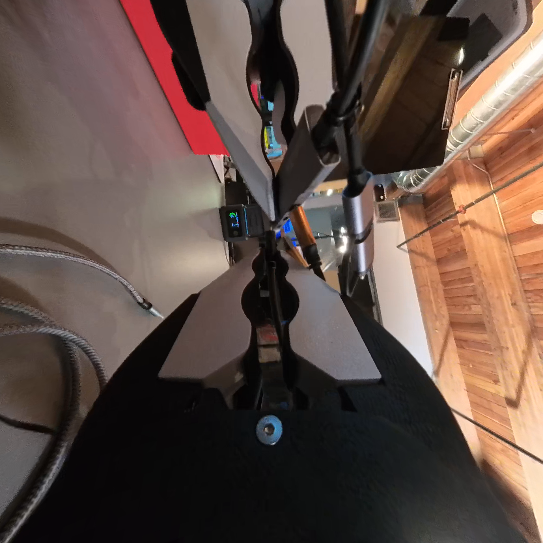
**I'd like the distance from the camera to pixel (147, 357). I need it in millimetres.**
70 millimetres

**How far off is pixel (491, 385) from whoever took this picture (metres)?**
3.012 metres

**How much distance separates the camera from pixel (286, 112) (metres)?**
0.116 metres

